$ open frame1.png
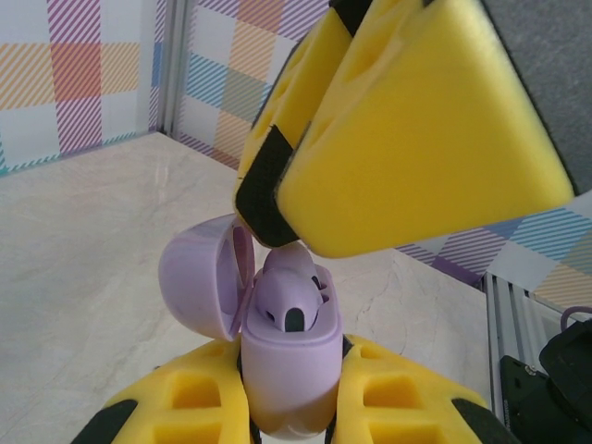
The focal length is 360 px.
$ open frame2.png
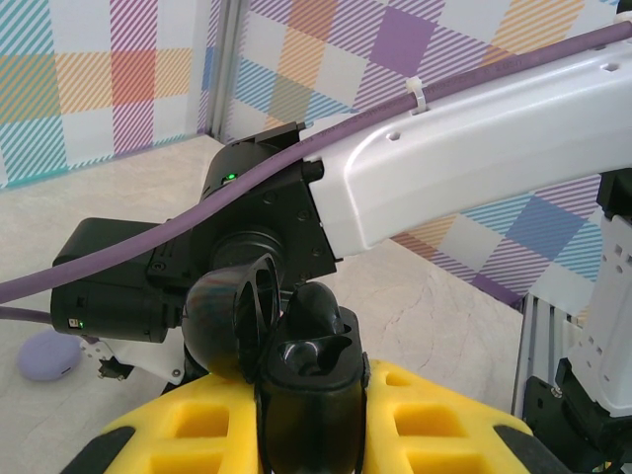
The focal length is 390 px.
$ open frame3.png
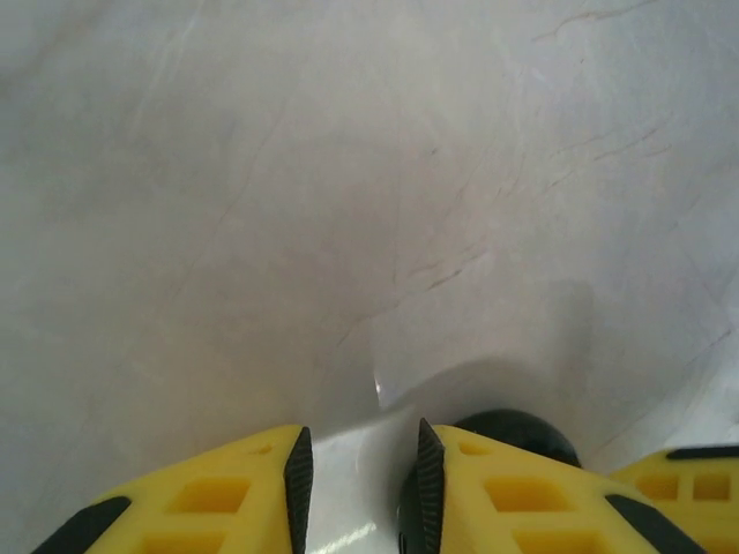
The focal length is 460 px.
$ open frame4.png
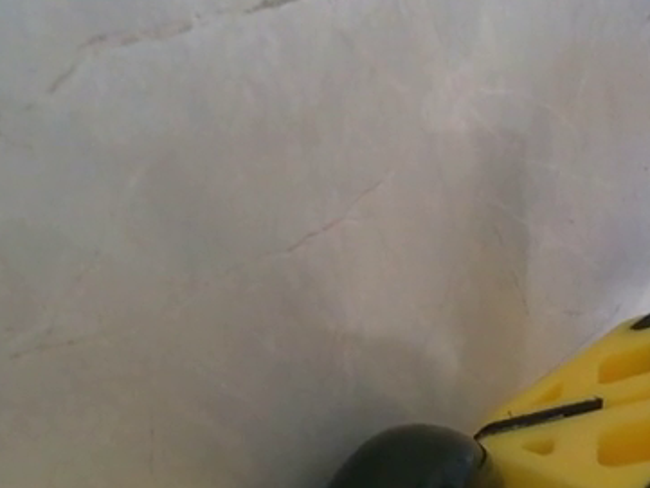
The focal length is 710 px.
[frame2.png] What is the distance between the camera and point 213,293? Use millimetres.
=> 76 millimetres
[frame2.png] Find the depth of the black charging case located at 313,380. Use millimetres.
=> 74 millimetres
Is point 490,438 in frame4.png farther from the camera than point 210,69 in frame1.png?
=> no
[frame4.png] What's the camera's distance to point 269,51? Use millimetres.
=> 79 millimetres
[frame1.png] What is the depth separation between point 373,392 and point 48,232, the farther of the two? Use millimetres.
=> 383 millimetres
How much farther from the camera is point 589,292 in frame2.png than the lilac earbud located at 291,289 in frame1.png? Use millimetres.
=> 585 millimetres
